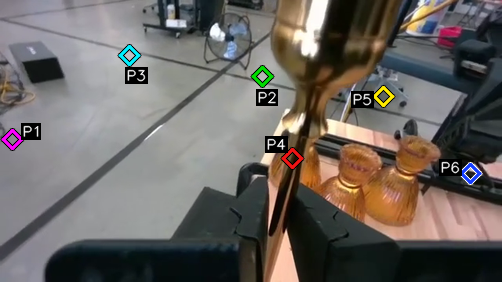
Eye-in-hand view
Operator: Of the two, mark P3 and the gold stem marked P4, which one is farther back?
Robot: Mark P3
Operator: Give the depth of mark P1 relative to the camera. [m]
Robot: 1.77 m
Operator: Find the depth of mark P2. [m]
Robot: 3.02 m
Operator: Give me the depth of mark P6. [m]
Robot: 0.56 m
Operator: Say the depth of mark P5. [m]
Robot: 2.99 m
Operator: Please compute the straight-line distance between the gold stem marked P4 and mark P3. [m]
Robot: 3.56 m
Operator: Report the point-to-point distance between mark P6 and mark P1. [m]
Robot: 2.49 m
